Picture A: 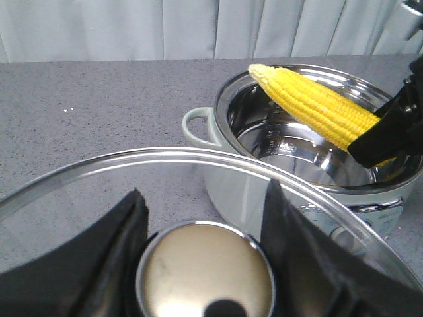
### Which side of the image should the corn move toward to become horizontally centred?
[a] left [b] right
[a]

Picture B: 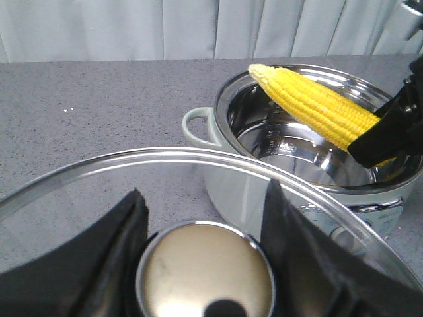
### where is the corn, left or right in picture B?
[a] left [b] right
[b]

